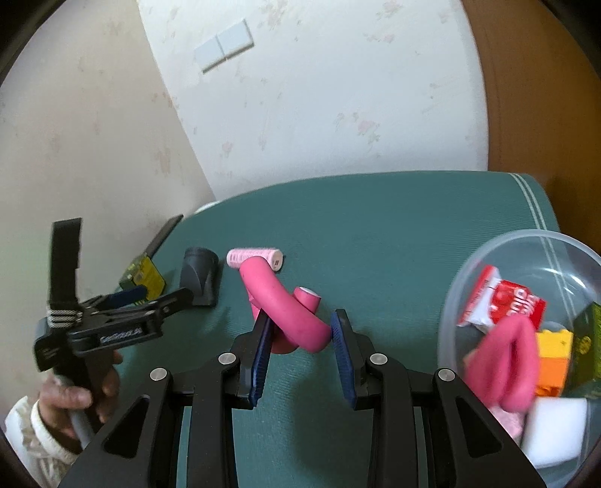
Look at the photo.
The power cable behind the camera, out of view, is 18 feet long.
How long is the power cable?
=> The power cable is 18 feet long.
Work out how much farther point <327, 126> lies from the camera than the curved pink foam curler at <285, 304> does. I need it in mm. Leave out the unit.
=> 385
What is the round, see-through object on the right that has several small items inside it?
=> A clear plastic bowl
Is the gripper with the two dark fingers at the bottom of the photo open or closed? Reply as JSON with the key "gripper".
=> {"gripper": "open"}
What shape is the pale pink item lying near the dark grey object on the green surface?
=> It is shaped like a small cylinder.
